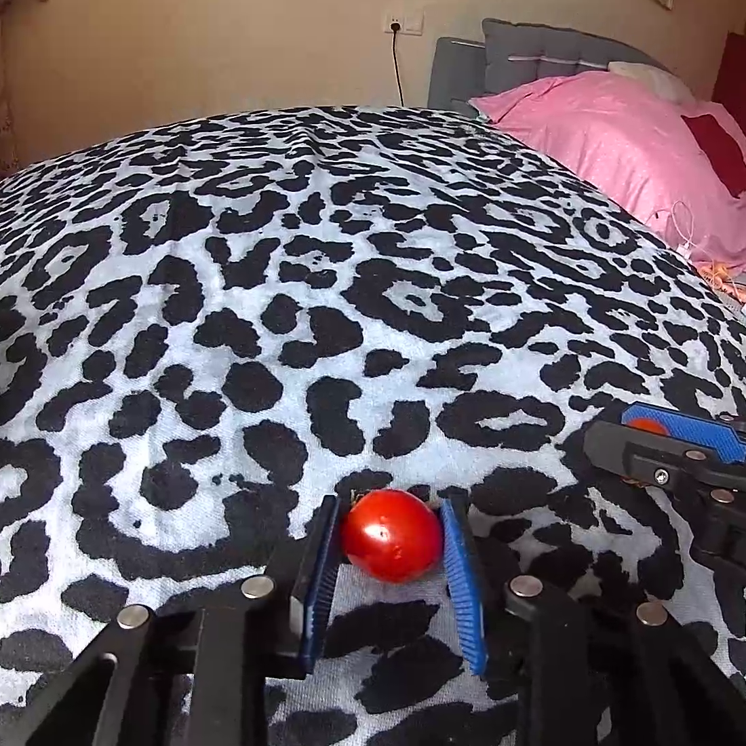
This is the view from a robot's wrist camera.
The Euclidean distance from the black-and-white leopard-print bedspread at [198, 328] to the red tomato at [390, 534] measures 5.3 in.
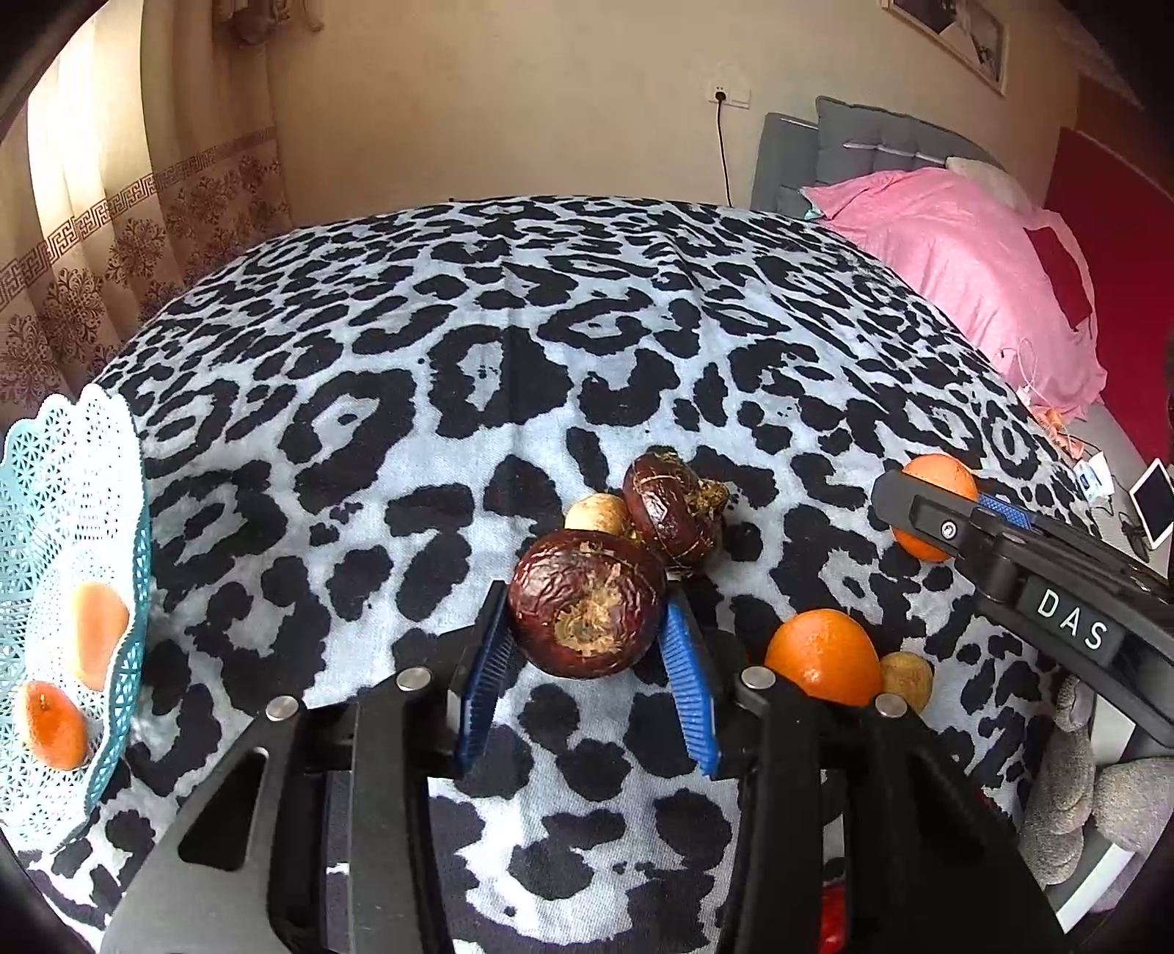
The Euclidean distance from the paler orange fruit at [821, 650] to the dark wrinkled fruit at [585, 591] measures 2.7 in.
